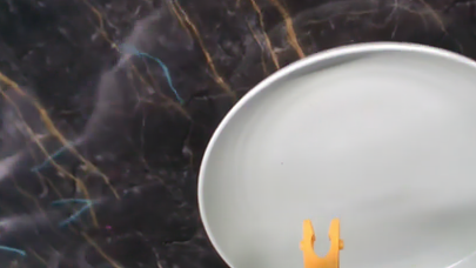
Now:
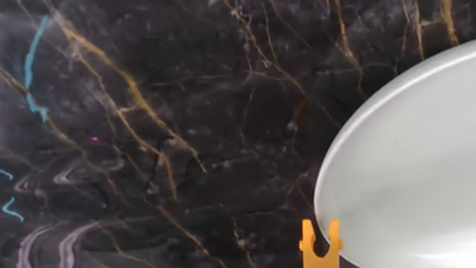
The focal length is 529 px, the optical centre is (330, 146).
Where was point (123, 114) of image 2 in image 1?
[40, 141]
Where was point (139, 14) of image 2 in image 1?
[39, 50]
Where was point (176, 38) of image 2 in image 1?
[71, 69]
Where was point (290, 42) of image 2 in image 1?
[167, 71]
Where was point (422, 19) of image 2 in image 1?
[274, 46]
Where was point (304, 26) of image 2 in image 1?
[175, 55]
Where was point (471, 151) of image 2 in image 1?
[357, 173]
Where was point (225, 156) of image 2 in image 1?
[133, 182]
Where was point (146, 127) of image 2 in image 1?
[60, 153]
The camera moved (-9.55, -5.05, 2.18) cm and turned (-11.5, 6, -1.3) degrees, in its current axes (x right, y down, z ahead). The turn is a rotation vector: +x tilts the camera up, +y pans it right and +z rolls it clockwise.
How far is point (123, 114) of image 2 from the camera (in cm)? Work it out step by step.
In image 1: (40, 141)
Lens distortion: small
Corrected for the turn = (40, 141) rotated by (11.5, -6, 1.3) degrees = (-44, 21)
Parallax in x = -44 - 123 = -167 px
Pixels from centre = -44 - 330 = -374 px
Depth = (focal length * move right - pixels from centre * move ahead) / parallax = (529 * (-9.55) - (-374) * 2.18) / (-167) = (-5051.95 - (-815.32)) / (-167) = -4236.63 / (-167) = 25.4 cm
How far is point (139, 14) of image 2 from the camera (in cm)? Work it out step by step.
In image 1: (39, 50)
Lens distortion: small
Corrected for the turn = (39, 50) rotated by (11.5, -6, 1.3) degrees = (-56, -85)
Parallax in x = -56 - 139 = -195 px
Pixels from centre = -56 - 330 = -386 px
Depth = (focal length * move right - pixels from centre * move ahead) / parallax = (529 * (-9.55) - (-386) * 2.18) / (-195) = (-5051.95 - (-841.48)) / (-195) = -4210.47 / (-195) = 21.6 cm
